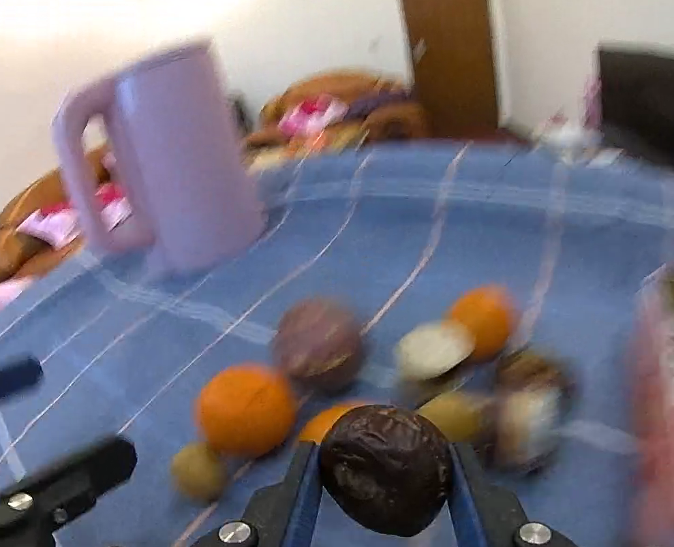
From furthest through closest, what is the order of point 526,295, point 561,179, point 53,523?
point 561,179, point 526,295, point 53,523

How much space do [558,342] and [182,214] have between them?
32.8 centimetres

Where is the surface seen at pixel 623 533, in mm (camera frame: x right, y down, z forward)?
(108, 95, 107)

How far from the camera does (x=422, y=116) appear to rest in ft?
10.411

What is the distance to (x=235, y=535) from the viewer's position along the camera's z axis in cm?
6.9

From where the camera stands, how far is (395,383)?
210 millimetres

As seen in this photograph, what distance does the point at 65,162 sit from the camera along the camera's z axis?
295mm

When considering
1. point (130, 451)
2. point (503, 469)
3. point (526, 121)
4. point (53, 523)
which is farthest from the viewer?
point (526, 121)

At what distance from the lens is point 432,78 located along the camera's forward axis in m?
3.818

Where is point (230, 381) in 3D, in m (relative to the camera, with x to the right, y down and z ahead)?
(-0.050, 0.048, 0.183)

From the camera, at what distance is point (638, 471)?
12.7cm

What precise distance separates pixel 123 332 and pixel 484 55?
4326 millimetres

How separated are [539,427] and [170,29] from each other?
4.924 meters

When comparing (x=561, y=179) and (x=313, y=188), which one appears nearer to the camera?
(x=561, y=179)

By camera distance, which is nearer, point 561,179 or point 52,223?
point 561,179

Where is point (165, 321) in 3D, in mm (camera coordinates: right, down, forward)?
(-138, 34, 314)

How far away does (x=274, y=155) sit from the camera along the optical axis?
2.296 m

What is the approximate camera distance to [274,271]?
34.6 centimetres

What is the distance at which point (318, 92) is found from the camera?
363.8cm

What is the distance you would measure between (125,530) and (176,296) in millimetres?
224

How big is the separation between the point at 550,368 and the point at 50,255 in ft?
7.289

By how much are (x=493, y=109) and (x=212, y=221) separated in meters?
4.215

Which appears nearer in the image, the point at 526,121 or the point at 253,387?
the point at 253,387
